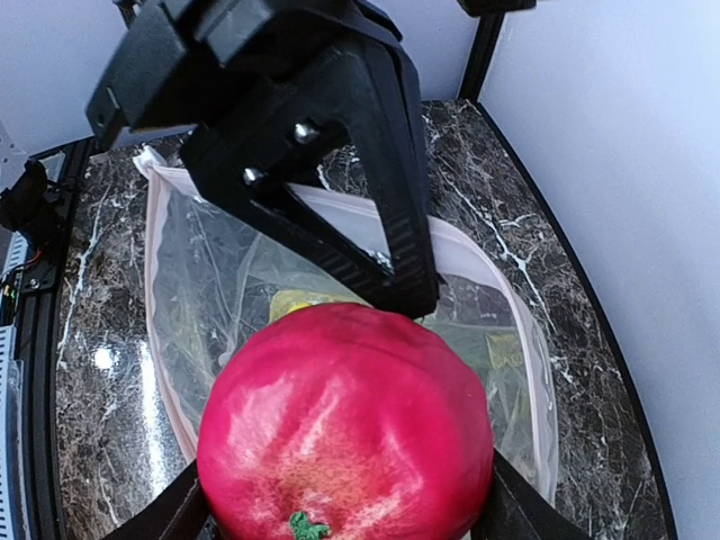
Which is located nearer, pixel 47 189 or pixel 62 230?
pixel 62 230

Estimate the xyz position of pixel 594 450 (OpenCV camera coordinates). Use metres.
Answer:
(0.292, 0.214, 0.361)

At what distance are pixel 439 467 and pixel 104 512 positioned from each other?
42.7cm

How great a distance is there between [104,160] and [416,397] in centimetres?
66.6

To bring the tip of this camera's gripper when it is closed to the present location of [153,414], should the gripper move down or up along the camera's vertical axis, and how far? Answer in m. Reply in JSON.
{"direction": "down", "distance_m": 0.103}

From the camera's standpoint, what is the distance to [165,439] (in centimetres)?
34.9

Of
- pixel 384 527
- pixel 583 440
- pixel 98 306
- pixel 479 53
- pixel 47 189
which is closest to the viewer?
pixel 384 527

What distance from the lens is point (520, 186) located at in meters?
0.554

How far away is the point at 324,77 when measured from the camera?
8.2cm

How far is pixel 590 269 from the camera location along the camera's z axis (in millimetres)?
493

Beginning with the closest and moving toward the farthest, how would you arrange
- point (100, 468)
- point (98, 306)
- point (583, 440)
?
point (100, 468) < point (583, 440) < point (98, 306)

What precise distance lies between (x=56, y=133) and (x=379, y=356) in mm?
768

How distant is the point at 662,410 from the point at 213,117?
0.571m

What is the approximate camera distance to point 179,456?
0.342 m

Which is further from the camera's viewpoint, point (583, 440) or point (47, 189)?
point (47, 189)

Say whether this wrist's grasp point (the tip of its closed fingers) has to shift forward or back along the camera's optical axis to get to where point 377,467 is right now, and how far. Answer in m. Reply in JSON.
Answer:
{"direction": "back", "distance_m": 0.029}

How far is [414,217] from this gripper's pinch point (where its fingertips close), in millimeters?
68

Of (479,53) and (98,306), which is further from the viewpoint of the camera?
(479,53)

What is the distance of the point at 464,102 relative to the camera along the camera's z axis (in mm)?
651

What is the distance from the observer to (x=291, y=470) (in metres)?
0.066

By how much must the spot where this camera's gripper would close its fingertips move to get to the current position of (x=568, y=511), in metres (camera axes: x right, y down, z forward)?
(0.246, 0.219, 0.233)

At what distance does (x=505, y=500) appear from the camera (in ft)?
0.223

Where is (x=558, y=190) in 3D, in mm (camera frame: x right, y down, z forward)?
(326, -125, 533)

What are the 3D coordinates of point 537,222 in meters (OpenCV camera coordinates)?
(0.277, -0.072, 0.520)

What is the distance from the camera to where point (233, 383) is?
7.5 cm

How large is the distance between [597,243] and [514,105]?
0.282 metres

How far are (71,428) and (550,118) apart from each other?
77.5 cm
